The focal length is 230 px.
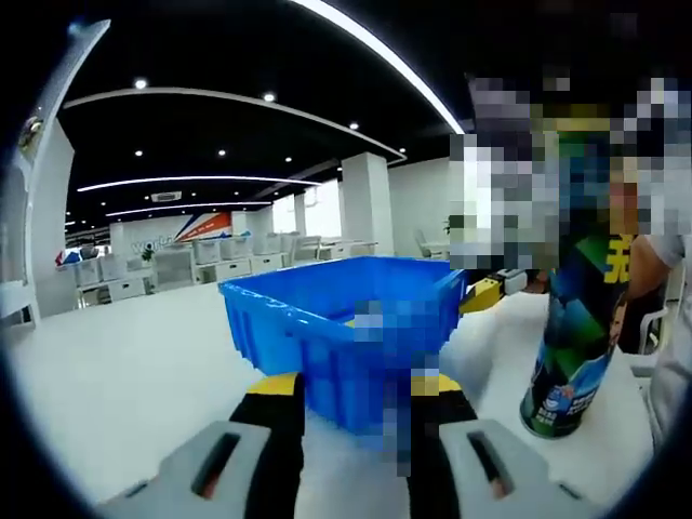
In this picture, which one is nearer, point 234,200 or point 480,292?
point 480,292

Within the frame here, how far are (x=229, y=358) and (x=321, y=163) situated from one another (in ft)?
18.020

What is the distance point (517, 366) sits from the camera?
0.181m

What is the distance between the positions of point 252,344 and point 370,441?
0.368 feet

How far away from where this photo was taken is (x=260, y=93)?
213.2cm

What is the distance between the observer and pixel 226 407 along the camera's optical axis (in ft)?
0.520

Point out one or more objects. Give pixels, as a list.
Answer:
- white table (130, 368)
- blue box (325, 323)

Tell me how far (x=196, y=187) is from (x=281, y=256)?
4347mm

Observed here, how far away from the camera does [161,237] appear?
17.718ft

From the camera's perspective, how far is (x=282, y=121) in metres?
2.992

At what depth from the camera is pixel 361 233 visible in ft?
14.861

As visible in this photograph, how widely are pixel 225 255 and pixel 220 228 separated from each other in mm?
5015

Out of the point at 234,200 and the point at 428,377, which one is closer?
the point at 428,377

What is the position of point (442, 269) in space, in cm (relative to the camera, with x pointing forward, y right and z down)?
(27.7, 11.4, 0.7)

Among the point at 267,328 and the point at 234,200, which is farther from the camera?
the point at 234,200

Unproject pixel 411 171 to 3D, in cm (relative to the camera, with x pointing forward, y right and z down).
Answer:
(473.1, 130.3, -208.6)

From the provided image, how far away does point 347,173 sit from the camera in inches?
182.59

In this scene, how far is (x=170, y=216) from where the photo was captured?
555.4cm
